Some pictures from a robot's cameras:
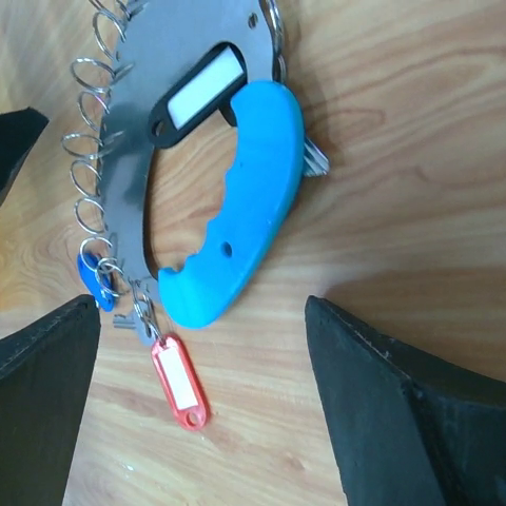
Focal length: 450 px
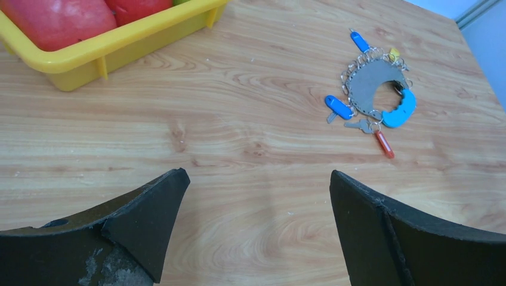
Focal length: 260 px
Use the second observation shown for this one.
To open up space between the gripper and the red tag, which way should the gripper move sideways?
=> Left
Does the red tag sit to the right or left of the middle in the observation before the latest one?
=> Left
